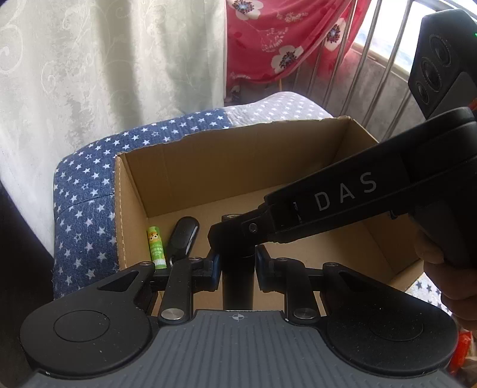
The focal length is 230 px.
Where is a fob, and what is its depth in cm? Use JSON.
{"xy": [182, 236], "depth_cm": 25.7}
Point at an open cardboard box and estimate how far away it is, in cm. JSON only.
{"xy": [232, 167], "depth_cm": 28.3}
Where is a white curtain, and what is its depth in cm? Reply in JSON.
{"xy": [104, 75], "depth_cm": 59.2}
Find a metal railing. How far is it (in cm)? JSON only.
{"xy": [367, 51], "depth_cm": 79.9}
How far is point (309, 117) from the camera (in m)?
0.49
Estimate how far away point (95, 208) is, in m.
0.29
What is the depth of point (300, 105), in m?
0.53
